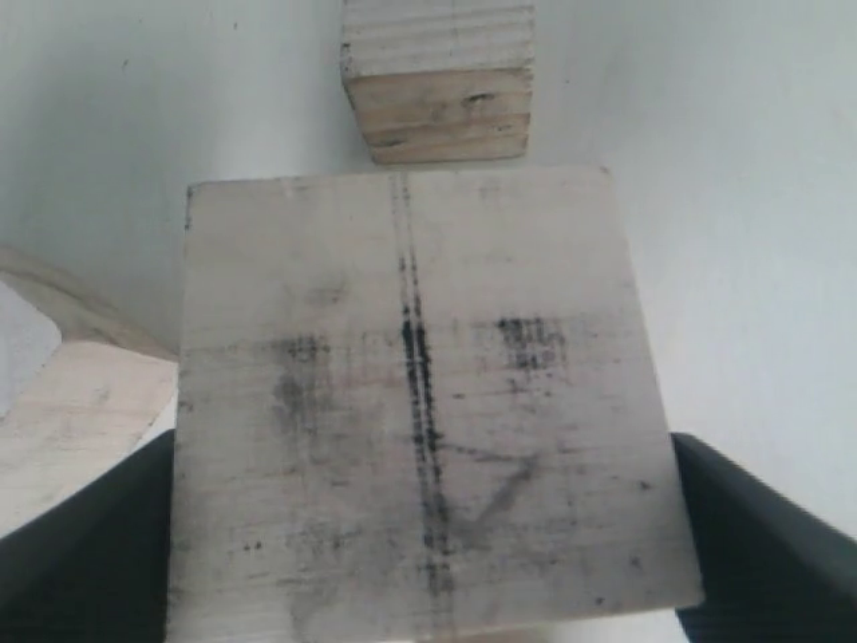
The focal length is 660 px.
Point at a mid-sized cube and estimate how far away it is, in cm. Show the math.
Position in the image: (435, 70)
Endpoints: (343, 81), (532, 81)
Span in the image = 532 − 343 = 189 px
True span ≈ 4.6 cm
Distance from the camera = focal length × true span ÷ span in the image = 660 × 4.6 ÷ 189 = 16.1 cm
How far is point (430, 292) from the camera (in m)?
0.108
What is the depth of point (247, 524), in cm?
9.6
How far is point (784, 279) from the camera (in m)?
0.186
